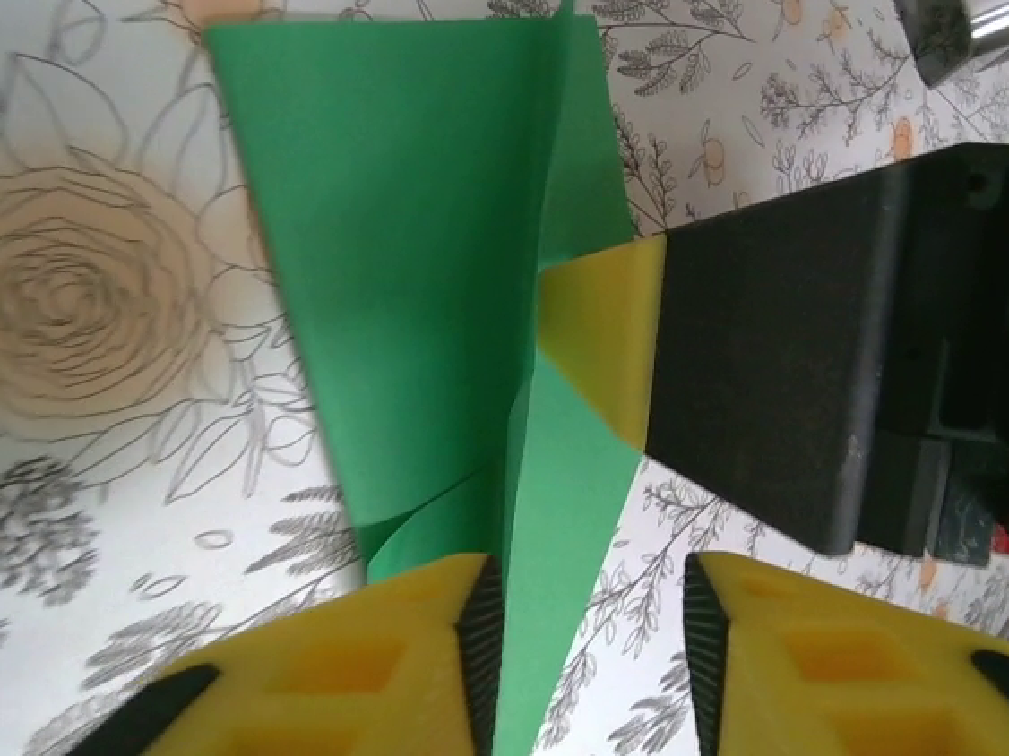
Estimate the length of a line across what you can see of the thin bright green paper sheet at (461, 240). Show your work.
Physical size ≈ 14.8 cm
Endpoints: (398, 23), (575, 629)
Size in the image = √((575 - 398)² + (629 - 23)²) = 631 px
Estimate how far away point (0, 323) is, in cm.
10.0
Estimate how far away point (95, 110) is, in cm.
10.6
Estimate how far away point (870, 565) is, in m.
0.292
